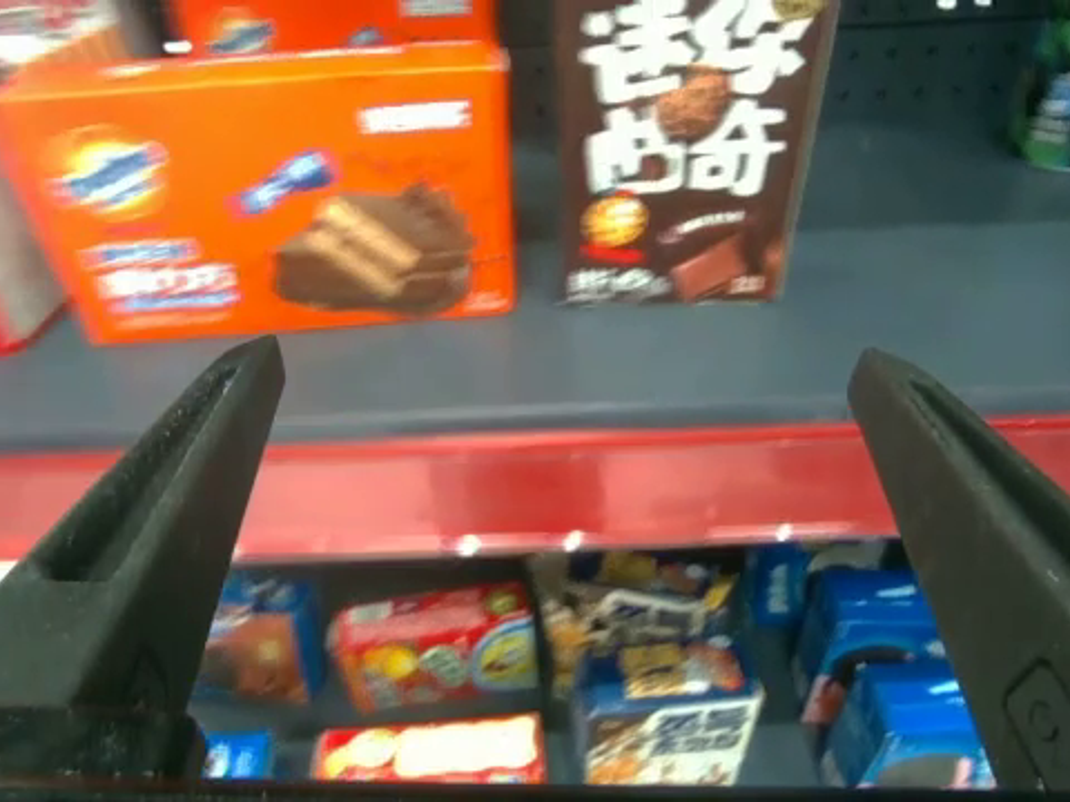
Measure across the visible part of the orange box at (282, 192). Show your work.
Actual size ≈ 17.0 cm
Endpoints: (28, 208), (509, 179)
Size in the image = √((509 - 28)² + (208 - 179)²) = 482 px
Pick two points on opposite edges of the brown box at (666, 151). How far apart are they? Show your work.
Actual size ≈ 8.5 cm
Endpoints: (562, 151), (808, 151)
Size in the image = 808 - 562 = 246 px
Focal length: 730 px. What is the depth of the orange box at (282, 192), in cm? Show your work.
Depth = focal length · actual size / size in the image = 730 · 17.0 / 482 = 25.7 cm
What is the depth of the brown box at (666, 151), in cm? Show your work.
Depth = focal length · actual size / size in the image = 730 · 8.5 / 246 = 25.2 cm
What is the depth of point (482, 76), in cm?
23.0
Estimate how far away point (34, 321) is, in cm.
29.0
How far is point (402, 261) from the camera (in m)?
0.27
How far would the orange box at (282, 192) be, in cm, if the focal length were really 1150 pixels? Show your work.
Depth = focal length · actual size / size in the image = 1150 · 17.0 / 482 = 40.6 cm
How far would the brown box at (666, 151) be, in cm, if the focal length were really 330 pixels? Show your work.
Depth = focal length · actual size / size in the image = 330 · 8.5 / 246 = 11.4 cm
